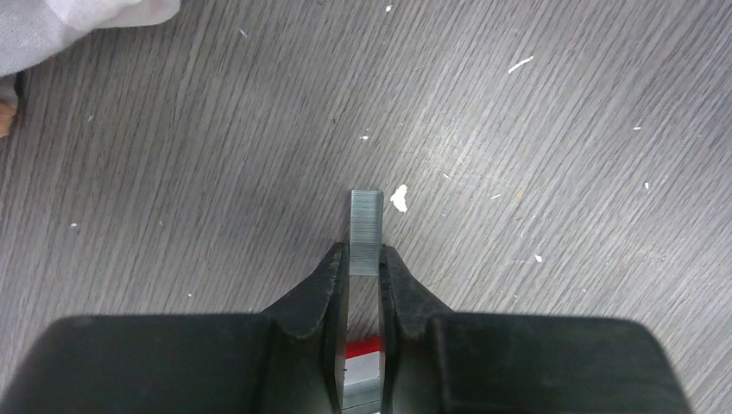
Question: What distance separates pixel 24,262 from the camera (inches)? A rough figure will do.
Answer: 6 in

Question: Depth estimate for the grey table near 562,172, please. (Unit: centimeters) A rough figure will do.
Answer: 14 cm

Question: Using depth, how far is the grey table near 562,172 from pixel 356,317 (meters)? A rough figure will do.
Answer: 0.10 m

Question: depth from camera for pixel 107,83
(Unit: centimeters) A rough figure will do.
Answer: 13 cm

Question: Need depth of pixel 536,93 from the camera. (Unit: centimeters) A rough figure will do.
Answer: 14 cm

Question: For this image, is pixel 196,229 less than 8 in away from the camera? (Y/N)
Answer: Y

